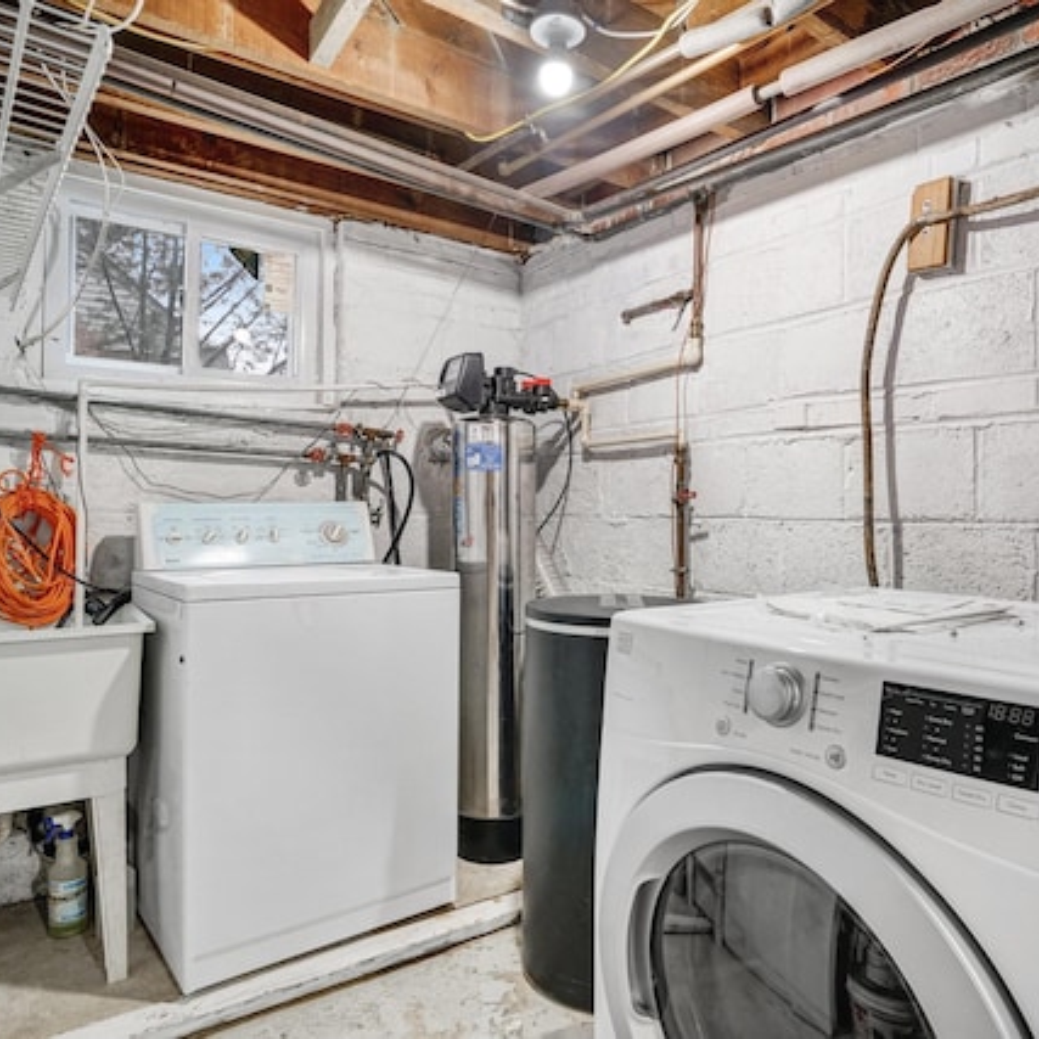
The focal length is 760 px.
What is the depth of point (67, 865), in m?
1.884
